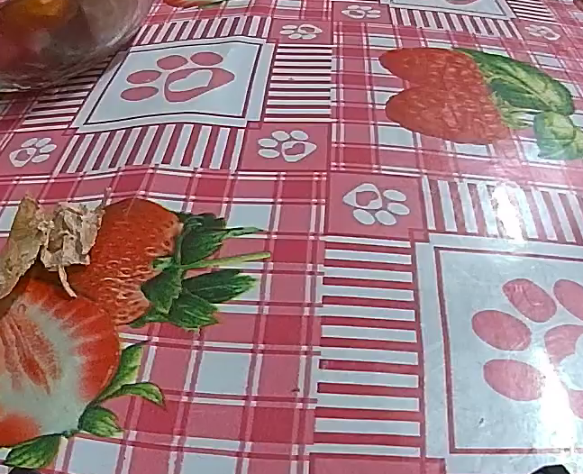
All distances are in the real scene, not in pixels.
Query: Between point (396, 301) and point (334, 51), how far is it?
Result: 13.9 cm.
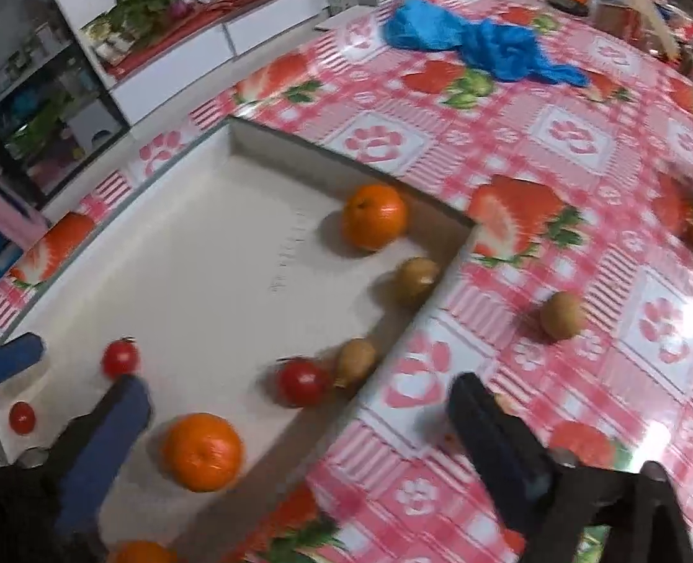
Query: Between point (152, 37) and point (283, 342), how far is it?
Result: 159.4 cm.
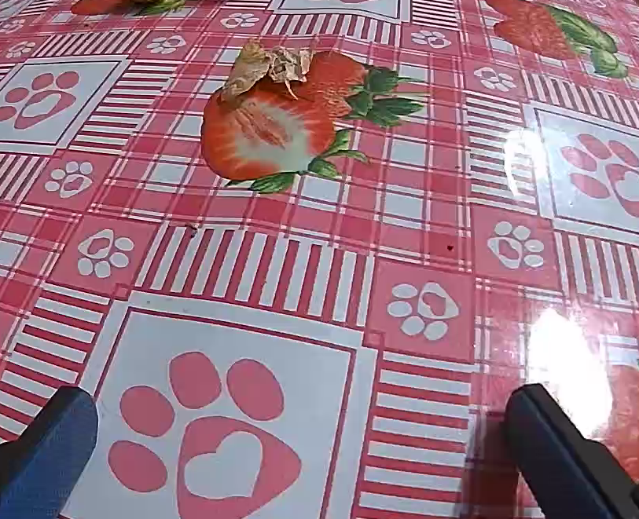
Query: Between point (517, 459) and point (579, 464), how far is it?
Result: 2.8 cm.
